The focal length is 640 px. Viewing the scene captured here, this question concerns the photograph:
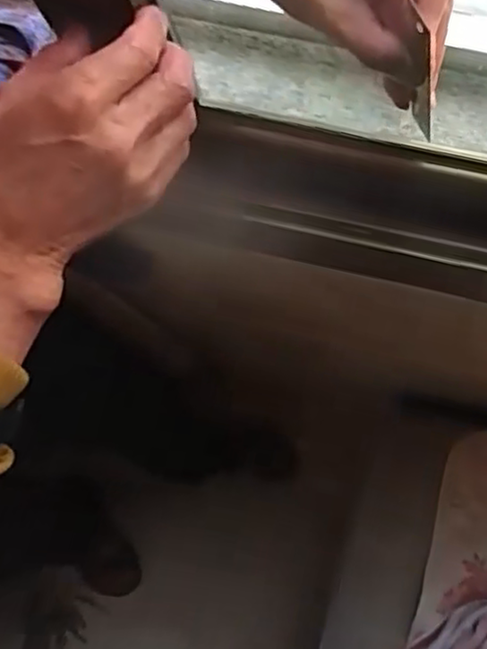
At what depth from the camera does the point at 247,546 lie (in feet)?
4.32

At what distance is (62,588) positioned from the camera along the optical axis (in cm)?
128.8

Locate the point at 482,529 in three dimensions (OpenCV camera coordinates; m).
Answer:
(0.327, 0.279, 0.813)

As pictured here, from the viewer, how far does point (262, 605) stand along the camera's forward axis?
1260 mm

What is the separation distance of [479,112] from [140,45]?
31.5 cm

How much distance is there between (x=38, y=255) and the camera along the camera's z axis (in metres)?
0.34

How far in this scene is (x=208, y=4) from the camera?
540mm

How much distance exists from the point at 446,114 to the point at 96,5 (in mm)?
297

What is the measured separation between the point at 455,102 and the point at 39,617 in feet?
3.96

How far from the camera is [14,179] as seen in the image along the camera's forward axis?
31.5cm

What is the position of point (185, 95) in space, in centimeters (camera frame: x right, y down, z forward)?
(-2.4, -11.3, 33.2)

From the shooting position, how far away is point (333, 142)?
0.42 meters

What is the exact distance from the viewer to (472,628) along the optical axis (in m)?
0.75

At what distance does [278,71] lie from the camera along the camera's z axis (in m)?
0.56

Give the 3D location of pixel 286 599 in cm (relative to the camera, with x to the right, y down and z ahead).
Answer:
(9.6, 54.8, 125.2)
